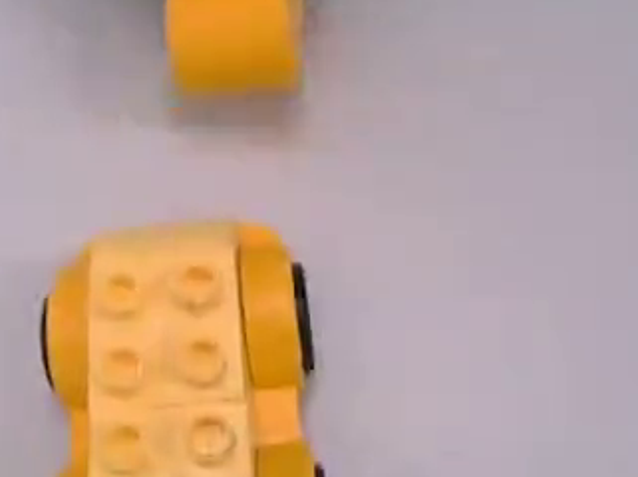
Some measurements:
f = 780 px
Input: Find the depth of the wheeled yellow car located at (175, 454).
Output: ~0.149 meters
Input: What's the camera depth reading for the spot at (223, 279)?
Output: ~0.163 meters
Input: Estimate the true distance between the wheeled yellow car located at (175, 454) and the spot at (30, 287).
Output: ~0.081 meters
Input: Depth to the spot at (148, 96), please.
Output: ~0.233 meters
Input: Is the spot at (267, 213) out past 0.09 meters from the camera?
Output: yep
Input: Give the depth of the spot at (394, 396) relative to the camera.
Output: ~0.195 meters
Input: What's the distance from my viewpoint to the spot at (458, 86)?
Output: ~0.234 meters
